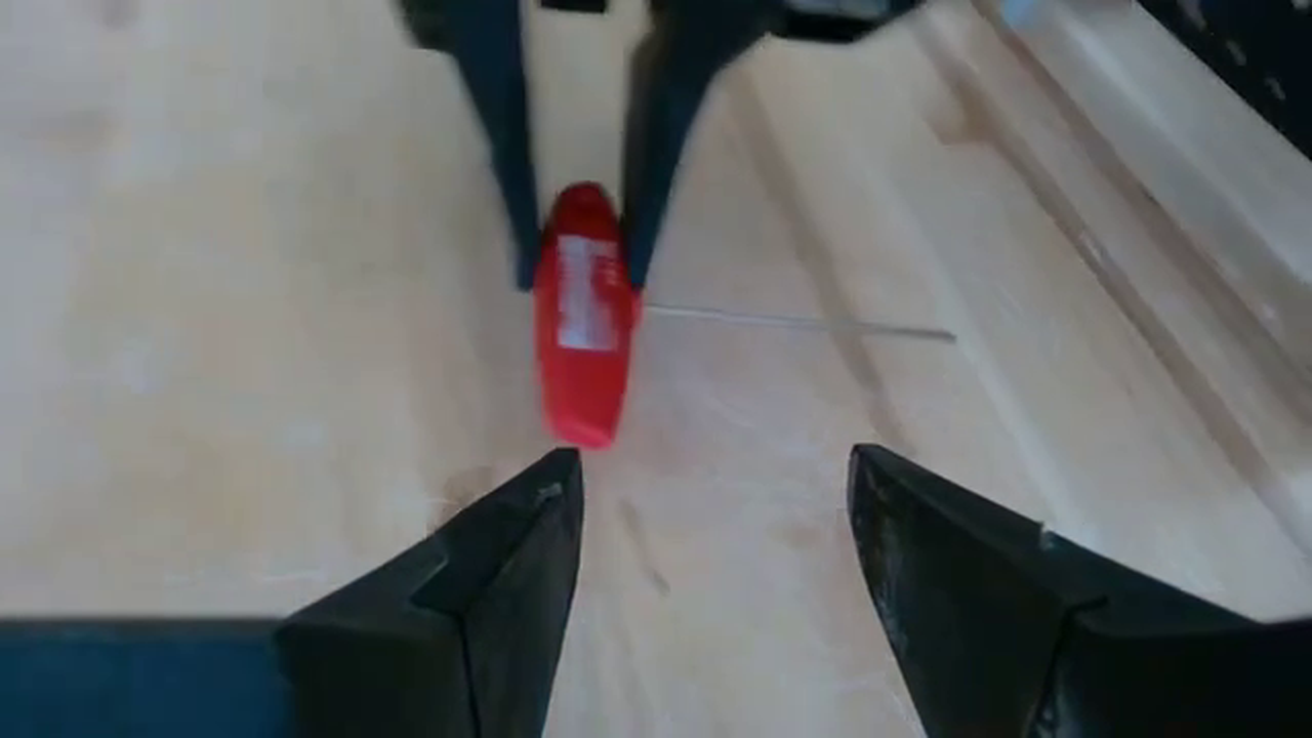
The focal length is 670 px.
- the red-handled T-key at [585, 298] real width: 2.6 cm.
